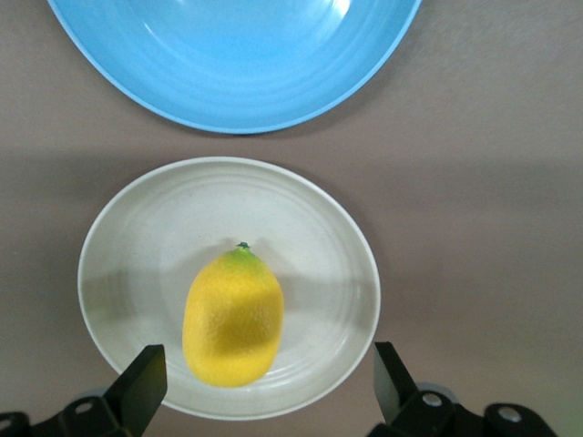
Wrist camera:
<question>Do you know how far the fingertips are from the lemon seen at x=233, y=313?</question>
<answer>Approximately 3.5 cm</answer>
